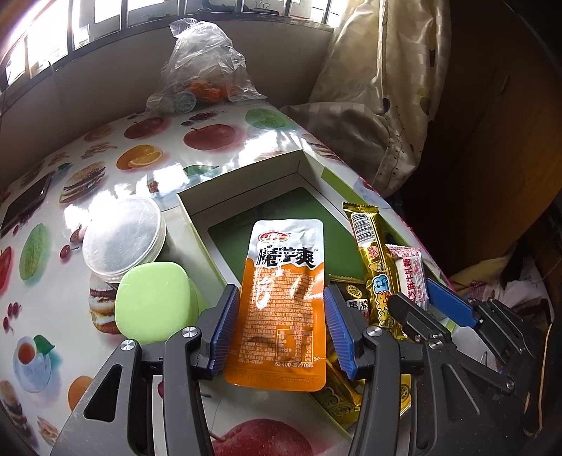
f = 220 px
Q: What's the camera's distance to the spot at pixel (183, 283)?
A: 104 mm
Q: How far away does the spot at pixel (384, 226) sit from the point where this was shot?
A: 182 mm
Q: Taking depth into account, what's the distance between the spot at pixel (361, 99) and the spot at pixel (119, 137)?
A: 616 mm
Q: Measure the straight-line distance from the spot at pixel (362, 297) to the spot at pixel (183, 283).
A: 126 mm
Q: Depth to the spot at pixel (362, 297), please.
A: 152 mm
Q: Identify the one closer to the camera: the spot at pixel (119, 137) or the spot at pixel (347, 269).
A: the spot at pixel (347, 269)
